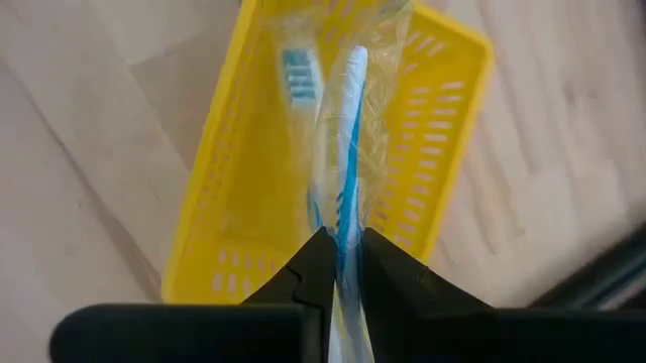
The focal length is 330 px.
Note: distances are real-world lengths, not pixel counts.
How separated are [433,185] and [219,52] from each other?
0.439 ft

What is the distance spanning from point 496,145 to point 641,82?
141 millimetres

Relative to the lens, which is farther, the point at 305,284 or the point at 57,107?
the point at 57,107

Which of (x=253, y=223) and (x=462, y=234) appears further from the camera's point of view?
(x=462, y=234)

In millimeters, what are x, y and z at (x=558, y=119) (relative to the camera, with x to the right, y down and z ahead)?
(177, -48, 240)

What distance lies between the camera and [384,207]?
194mm

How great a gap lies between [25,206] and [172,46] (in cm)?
11.0

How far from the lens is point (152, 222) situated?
0.590 feet

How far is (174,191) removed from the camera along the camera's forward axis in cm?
18.1

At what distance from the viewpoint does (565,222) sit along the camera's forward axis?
0.254 meters

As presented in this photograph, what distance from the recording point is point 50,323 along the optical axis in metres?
0.173

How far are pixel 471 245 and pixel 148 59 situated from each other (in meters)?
0.235

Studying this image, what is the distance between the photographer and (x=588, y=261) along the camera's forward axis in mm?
265

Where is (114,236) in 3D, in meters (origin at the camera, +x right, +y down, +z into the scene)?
(-0.111, 0.028, 0.176)

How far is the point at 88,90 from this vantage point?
165 millimetres

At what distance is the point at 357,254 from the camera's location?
0.098 metres

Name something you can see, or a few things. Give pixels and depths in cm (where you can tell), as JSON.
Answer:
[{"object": "yellow basket", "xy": [453, 132], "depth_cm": 16.1}, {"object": "handle", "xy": [343, 218]}]

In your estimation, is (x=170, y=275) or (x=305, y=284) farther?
(x=170, y=275)
